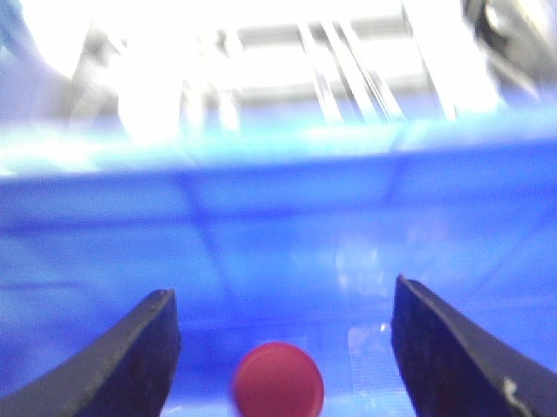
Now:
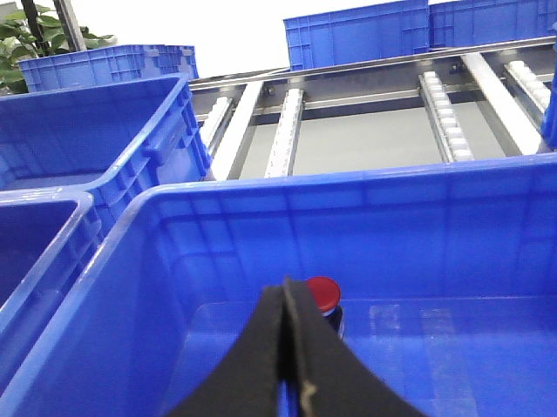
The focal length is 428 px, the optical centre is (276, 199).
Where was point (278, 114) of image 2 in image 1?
out of view
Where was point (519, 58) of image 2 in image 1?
out of view
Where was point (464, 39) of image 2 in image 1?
out of view
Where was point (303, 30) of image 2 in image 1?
out of view
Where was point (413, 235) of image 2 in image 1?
[452, 247]
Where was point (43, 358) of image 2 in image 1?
out of view
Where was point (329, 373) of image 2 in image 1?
on the gripper
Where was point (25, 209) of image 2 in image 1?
out of view
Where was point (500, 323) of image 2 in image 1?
[547, 353]
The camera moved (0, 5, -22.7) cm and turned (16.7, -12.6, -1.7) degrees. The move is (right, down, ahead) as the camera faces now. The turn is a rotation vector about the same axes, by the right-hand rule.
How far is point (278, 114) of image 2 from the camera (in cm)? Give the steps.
Same point in image 1: out of view, so can't triangulate
Depth ≈ 101.9 cm
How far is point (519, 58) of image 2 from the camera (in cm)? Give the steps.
Same point in image 1: out of view, so can't triangulate
Depth ≈ 93.4 cm
